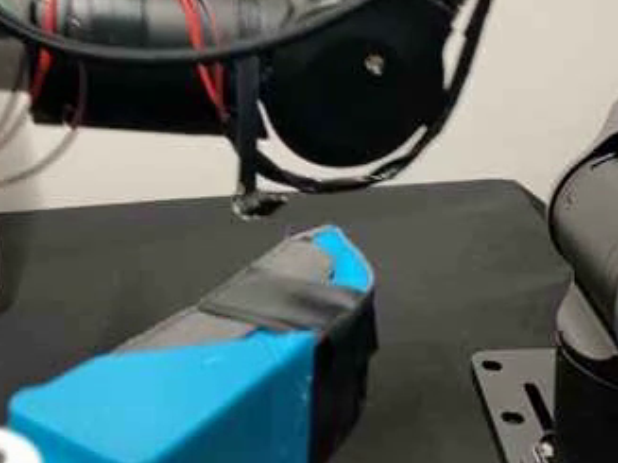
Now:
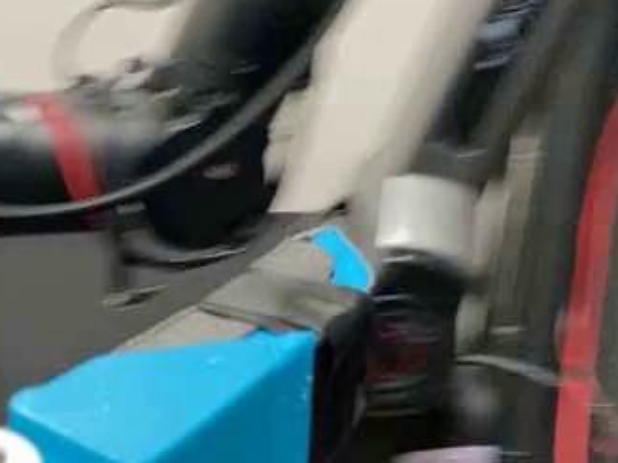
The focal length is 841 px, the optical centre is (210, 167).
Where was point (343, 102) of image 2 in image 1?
[516, 62]
